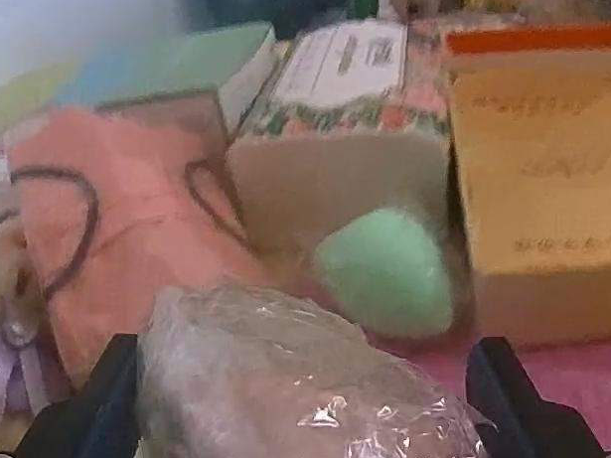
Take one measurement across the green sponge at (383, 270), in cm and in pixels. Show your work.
Actual span: about 4.6 cm
Edges: (352, 220), (426, 337)
Span in the image = sqrt((426 - 352)^2 + (337 - 220)^2) = 138 px
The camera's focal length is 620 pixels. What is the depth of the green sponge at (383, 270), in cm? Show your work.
Depth = focal length * actual span / span in the image = 620 * 4.6 / 138 = 20.7 cm
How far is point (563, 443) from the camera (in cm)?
8.0
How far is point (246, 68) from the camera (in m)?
0.273
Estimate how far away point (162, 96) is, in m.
0.259
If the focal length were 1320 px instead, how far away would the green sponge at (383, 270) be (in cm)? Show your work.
Depth = focal length * actual span / span in the image = 1320 * 4.6 / 138 = 44.0 cm
